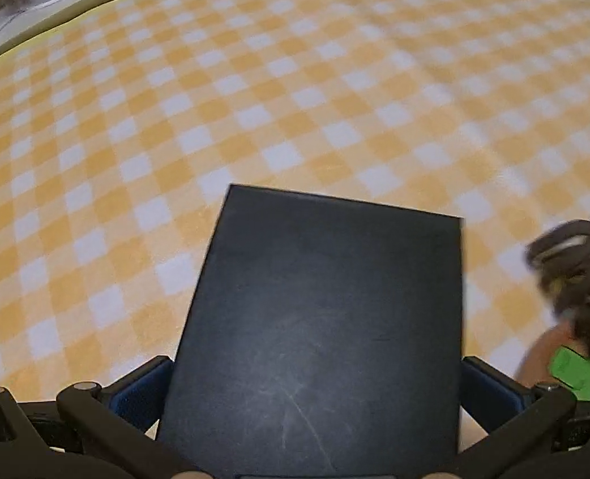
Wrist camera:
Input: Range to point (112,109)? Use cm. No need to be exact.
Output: It's roughly 29 cm from the lens.
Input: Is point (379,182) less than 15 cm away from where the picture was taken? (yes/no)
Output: No.
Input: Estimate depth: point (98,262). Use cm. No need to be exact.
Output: It's 22 cm away.
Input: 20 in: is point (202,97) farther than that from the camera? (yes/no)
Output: No.
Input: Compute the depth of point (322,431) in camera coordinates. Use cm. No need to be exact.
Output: Roughly 11 cm.
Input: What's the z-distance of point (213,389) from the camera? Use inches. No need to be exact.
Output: About 5 in.
